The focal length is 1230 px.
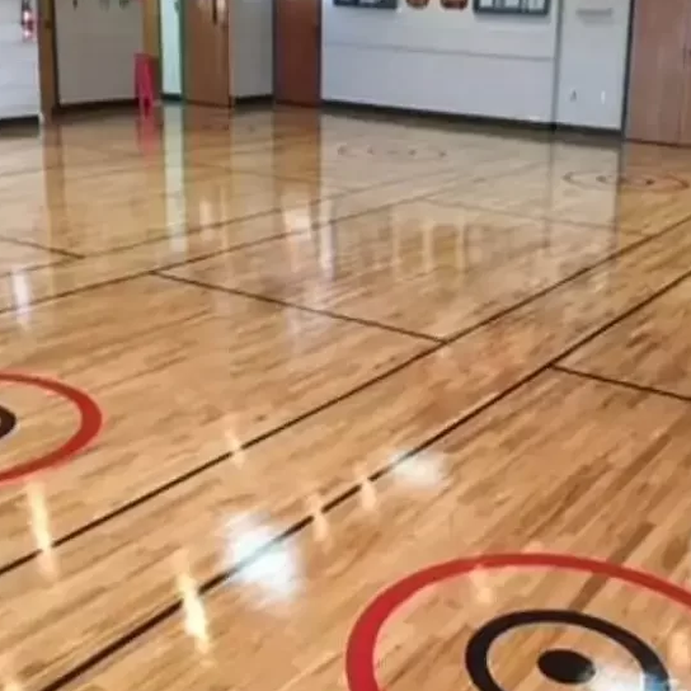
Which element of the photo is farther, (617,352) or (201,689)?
(617,352)

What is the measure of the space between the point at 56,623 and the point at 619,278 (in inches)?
191

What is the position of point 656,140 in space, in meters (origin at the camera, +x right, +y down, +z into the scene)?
(3.38, -2.23, 13.41)

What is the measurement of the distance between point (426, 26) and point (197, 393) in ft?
34.7

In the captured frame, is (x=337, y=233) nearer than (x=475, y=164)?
Yes

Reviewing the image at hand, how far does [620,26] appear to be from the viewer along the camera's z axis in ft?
44.0

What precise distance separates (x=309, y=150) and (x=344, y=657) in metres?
9.61

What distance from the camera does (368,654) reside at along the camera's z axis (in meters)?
3.10

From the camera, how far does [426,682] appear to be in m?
2.99

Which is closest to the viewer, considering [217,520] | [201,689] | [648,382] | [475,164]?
[201,689]

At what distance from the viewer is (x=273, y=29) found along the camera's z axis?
16.1 meters

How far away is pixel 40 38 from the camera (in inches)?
545

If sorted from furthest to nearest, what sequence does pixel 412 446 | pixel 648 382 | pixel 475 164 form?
pixel 475 164, pixel 648 382, pixel 412 446

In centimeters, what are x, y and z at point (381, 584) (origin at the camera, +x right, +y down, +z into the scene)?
(10, 68, 346)

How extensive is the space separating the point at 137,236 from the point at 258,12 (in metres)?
8.56

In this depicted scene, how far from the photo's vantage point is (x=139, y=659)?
3039 millimetres

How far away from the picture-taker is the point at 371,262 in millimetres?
7524

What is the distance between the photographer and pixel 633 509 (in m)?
4.00

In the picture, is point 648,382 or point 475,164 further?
point 475,164

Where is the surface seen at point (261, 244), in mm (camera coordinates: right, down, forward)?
(-537, -640, 7922)

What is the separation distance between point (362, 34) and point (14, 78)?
4.35 m

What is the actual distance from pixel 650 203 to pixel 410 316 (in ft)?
13.7

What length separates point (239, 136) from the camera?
43.0 ft
